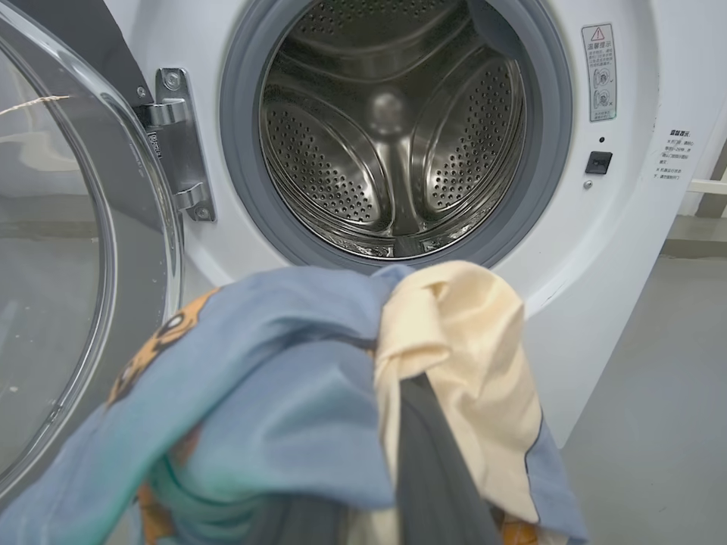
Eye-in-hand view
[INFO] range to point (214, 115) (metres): 0.320
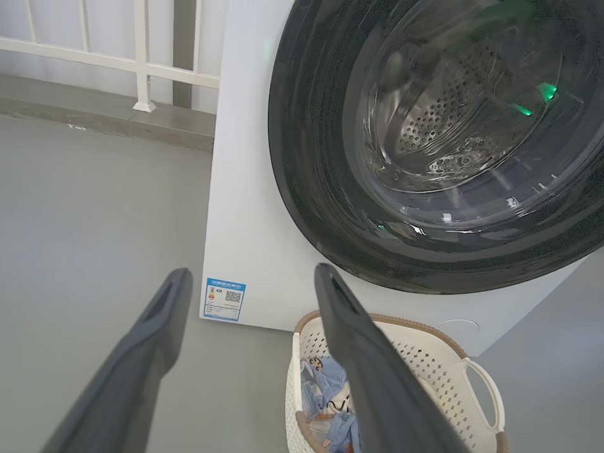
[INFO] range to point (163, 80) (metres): 0.984
